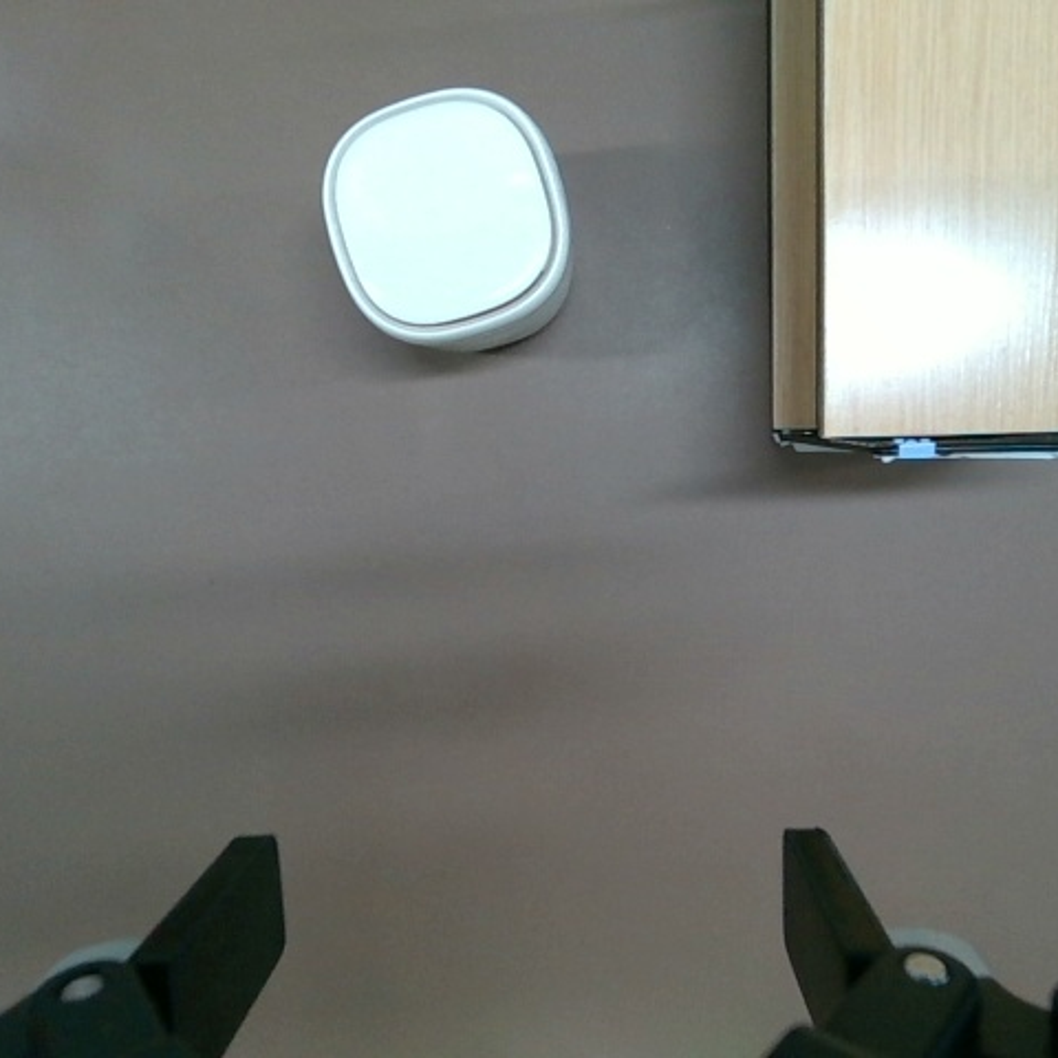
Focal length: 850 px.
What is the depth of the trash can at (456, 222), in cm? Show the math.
True size ~ 13.1 cm
Opposite edges: (334, 253), (565, 195)
Size in pixels = sqrt((565 - 334)**2 + (253 - 195)**2) = 238 px
Depth = focal length * true size / size in pixels = 850 * 13.1 / 238 = 46.8 cm
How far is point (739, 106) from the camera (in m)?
0.58
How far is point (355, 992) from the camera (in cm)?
67.5
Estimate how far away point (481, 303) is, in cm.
47.0
